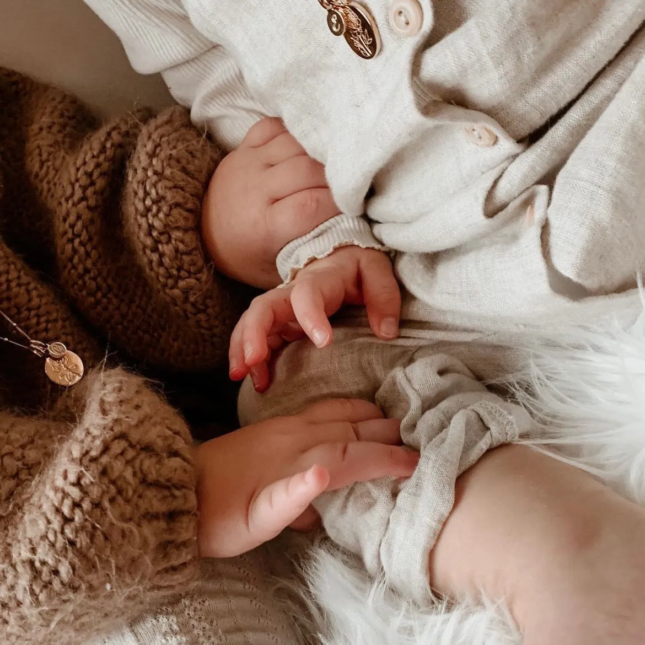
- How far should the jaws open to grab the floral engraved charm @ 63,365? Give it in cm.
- 1.4 centimeters
